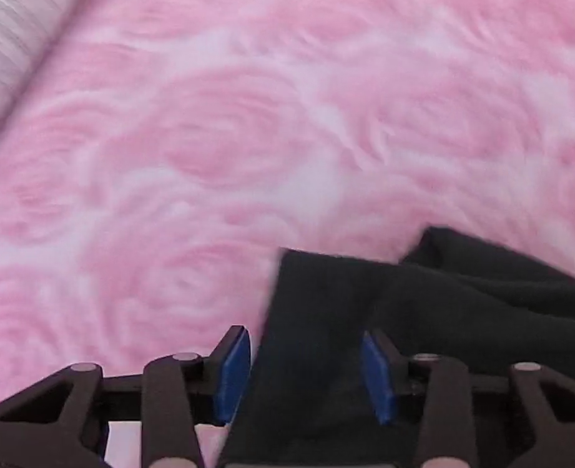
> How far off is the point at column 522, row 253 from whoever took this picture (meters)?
0.191
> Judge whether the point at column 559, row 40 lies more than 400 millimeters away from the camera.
Nope.
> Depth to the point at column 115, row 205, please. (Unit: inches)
10.1
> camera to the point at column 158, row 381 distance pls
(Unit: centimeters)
9.2
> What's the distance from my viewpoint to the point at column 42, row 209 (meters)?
0.270
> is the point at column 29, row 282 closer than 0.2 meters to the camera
Nope.
